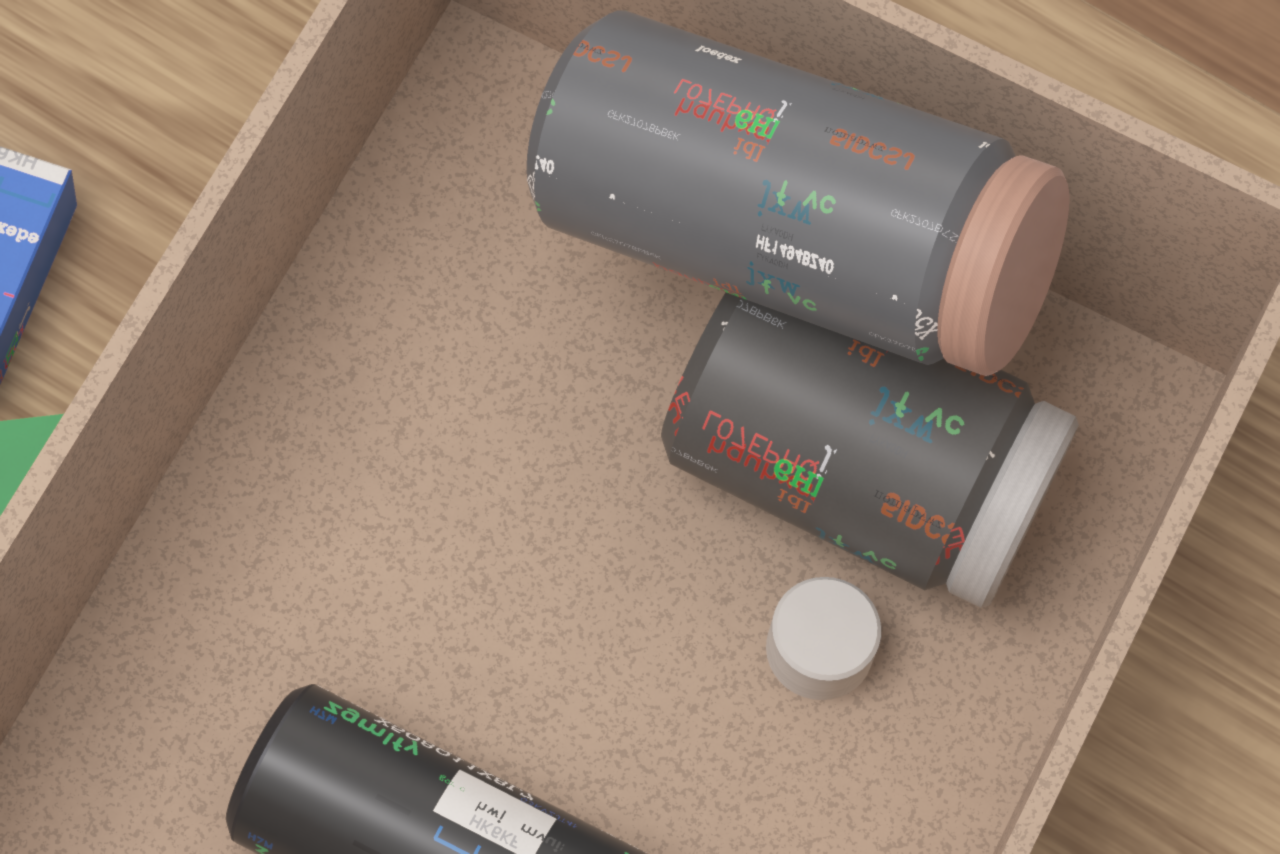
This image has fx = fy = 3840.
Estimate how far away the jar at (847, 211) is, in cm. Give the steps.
True size ≈ 16.2 cm
Endpoints: (538, 105), (1050, 281)
Apparent size = √((1050 − 538)² + (281 − 105)²) = 541 px
Distance = focal length × true size ÷ apparent size = 3840 × 16.2 ÷ 541 = 115.0 cm
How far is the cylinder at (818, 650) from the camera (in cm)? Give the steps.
True size ≈ 3.8 cm
Endpoints: (804, 696), (842, 580)
Apparent size = √((842 − 804)² + (696 − 580)²) = 122 px
Distance = focal length × true size ÷ apparent size = 3840 × 3.8 ÷ 122 = 119.6 cm
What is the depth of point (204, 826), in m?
1.173
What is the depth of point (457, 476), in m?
1.222
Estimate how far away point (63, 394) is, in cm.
122.7
